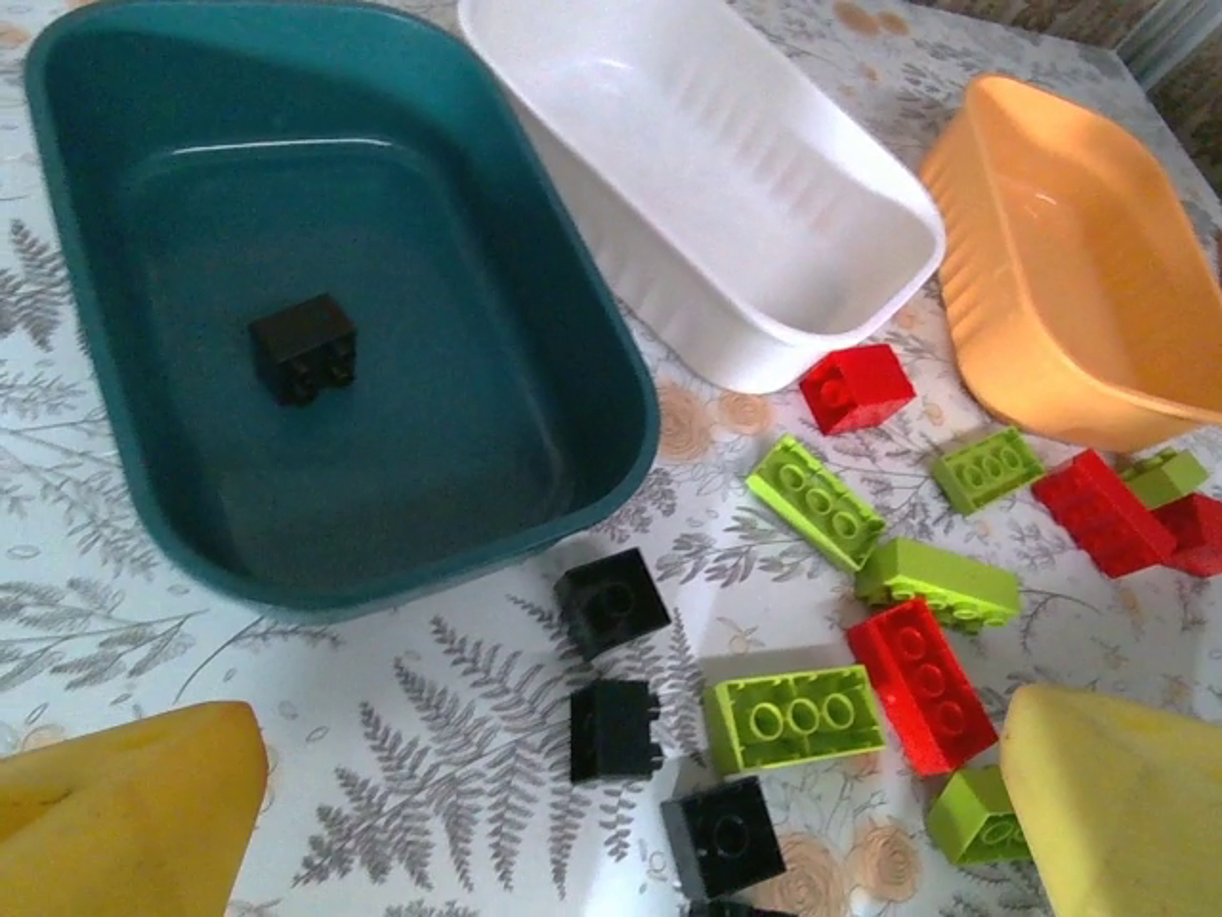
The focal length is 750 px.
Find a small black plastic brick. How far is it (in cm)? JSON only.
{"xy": [608, 597], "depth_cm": 27.4}
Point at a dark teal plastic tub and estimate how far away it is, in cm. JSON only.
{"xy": [252, 157], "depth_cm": 32.6}
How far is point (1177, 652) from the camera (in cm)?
38.6
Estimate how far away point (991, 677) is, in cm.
33.9
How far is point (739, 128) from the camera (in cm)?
42.9
